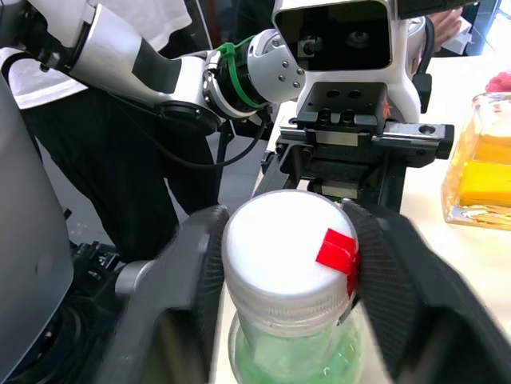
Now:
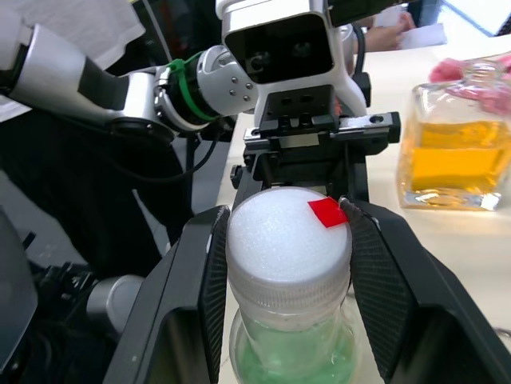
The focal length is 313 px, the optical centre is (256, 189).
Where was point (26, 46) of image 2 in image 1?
[89, 24]
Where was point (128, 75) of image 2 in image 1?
[180, 58]
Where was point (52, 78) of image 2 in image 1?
[109, 58]
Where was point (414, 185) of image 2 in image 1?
[462, 199]
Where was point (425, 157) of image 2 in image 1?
[479, 171]
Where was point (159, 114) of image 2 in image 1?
[207, 99]
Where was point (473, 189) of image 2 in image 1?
out of view
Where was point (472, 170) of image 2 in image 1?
out of view
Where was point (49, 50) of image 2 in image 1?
[109, 31]
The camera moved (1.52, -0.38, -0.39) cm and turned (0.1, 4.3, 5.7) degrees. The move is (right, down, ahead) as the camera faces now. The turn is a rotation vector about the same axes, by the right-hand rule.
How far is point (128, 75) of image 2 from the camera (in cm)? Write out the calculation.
In image 1: (180, 58)
Lens distortion: small
Corrected for the turn = (180, 58) rotated by (-0.1, -4.3, -5.7) degrees = (142, 65)
Shift in x = 142 - 128 = 14 px
Pixels from centre = 142 - 256 = -114 px
Depth = (focal length * move right - pixels from centre * move ahead) / shift = (313 * 1.52 - (-114) * (-0.39)) / 14 = (475.76 - 44.46) / 14 = 431.3 / 14 = 30.8 cm
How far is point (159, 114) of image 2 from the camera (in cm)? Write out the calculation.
In image 1: (207, 99)
Lens distortion: small
Corrected for the turn = (207, 99) rotated by (-0.1, -4.3, -5.7) degrees = (174, 105)
Shift in x = 174 - 159 = 15 px
Pixels from centre = 174 - 256 = -82 px
Depth = (focal length * move right - pixels from centre * move ahead) / shift = (313 * 1.52 - (-82) * (-0.39)) / 15 = (475.76 - 31.98) / 15 = 443.78 / 15 = 29.6 cm
